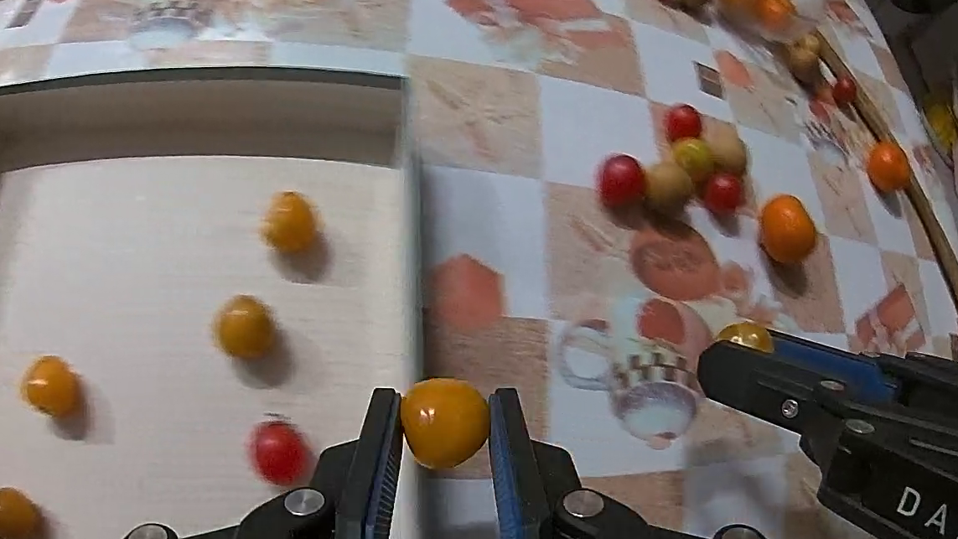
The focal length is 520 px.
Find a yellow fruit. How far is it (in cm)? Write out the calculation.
Position in the image: (443, 422)
Opposite edges: (445, 378), (445, 469)
Apparent span = 469 - 378 = 91 px
Actual span ≈ 2.1 cm
Depth = focal length * actual span / apparent span = 520 * 2.1 / 91 = 12.0 cm
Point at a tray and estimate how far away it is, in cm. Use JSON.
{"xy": [404, 235], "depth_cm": 17.2}
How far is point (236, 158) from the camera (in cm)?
20.3
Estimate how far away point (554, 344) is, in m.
0.21
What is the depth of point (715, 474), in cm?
19.9
